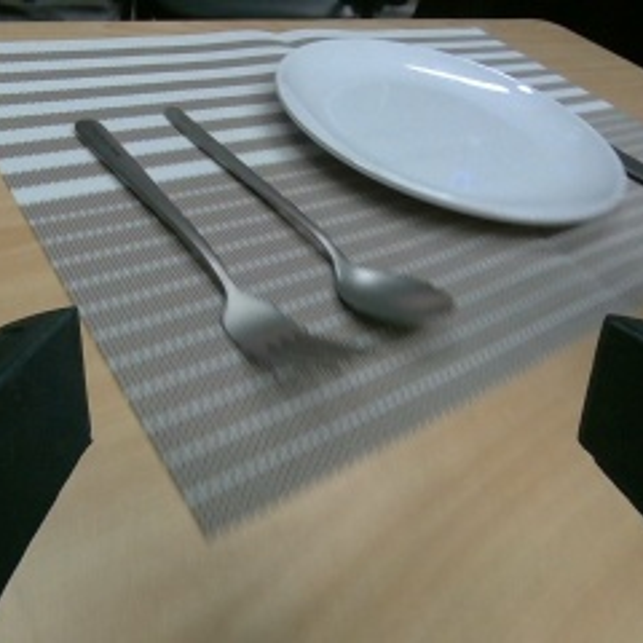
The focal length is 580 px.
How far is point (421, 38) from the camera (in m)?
0.473
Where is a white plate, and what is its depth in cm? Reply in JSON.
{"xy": [413, 113], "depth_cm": 35.0}
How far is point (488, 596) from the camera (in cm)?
15.3
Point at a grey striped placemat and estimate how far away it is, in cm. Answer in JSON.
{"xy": [250, 430], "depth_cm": 17.5}
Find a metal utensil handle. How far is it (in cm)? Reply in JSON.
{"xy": [95, 135], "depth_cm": 26.7}
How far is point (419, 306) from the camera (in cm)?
22.0
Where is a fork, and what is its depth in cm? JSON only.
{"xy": [266, 336], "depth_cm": 20.2}
